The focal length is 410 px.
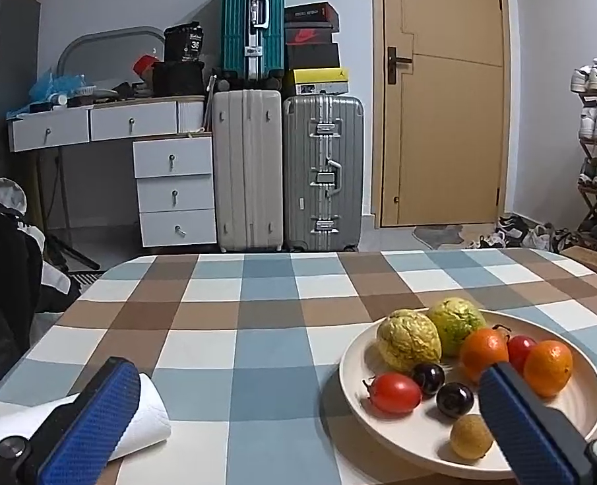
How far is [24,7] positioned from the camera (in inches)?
60.95

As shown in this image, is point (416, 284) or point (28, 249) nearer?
point (416, 284)

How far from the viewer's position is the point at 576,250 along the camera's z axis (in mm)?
1536

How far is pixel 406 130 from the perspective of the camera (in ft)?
8.254

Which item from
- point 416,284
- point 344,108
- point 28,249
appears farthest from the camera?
point 344,108

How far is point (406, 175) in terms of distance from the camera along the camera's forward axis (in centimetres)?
260.3

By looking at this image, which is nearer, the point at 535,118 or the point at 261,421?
the point at 261,421

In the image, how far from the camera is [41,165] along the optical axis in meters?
2.091

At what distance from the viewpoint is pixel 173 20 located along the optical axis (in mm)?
2142

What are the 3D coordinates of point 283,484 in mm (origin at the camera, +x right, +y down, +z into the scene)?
(-10, 150, 221)

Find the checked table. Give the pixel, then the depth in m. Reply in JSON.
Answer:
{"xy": [266, 442], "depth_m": 0.256}

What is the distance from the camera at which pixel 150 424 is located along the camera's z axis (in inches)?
9.01

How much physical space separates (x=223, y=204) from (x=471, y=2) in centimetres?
221.2

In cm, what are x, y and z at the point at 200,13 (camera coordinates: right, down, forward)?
(-60.4, -140.0, 215.5)

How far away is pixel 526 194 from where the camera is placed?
8.496 feet

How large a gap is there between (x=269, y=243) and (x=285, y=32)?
1157mm

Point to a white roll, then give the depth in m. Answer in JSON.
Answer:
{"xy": [147, 419], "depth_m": 0.228}

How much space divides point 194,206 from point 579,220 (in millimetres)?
2217

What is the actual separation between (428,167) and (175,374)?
2552 millimetres
